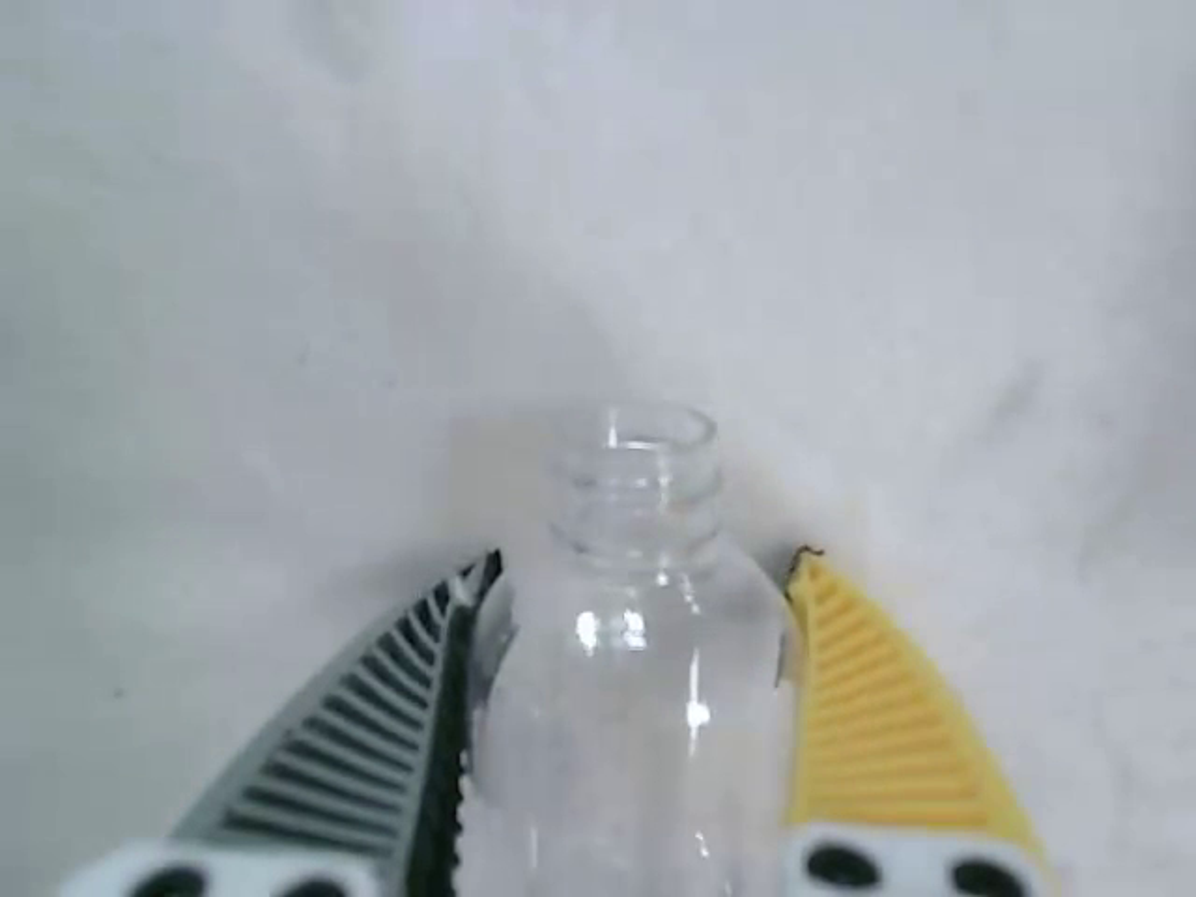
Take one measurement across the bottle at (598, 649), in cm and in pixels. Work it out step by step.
Physical size ≈ 4.9 cm
Edge pixels: (491, 641), (794, 665)
Apparent size = √((794 − 491)² + (665 − 641)²) = 304 px
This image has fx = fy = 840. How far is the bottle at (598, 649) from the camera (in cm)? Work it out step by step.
Depth = focal length × physical size ÷ apparent size = 840 × 4.9 ÷ 304 = 13.5 cm
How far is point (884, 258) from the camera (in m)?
0.121
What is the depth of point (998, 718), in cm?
15.1
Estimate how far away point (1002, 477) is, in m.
0.134
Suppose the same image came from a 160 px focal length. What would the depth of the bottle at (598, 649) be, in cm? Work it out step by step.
Depth = focal length × physical size ÷ apparent size = 160 × 4.9 ÷ 304 = 2.6 cm
